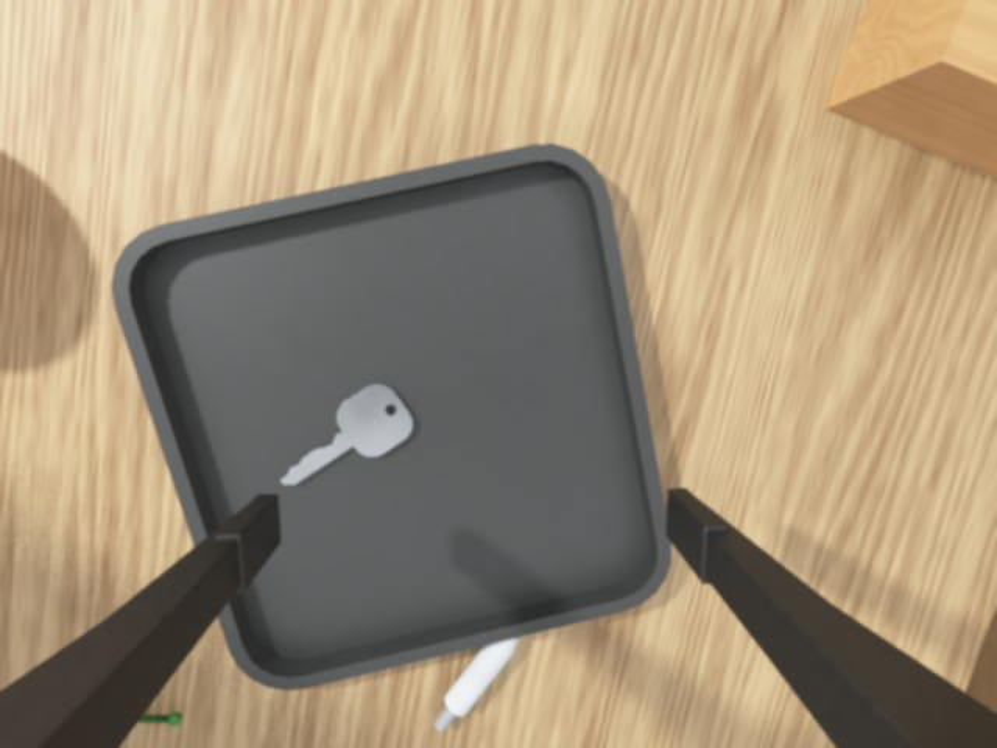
pointing line of jaws within 30 millimeters of the key
(yes/no) no
Q: lateral offset of the bolt from the end effector's fingertips. left: 115 millimeters
How far do I shift left or right to line up with pixel x=226, y=222? left: 76 millimeters
Right or left: which way to slide the gripper toward pixel x=371, y=289? left
L/R offset to pixel x=672, y=588 from the tips? right: 75 millimeters
How far must you still advance to be level with the tray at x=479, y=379? about 59 millimeters
How far off is the plug from the hand's fingertips? about 102 millimeters
How far must I push the gripper forward so the fingertips line up with pixel x=226, y=222? about 45 millimeters
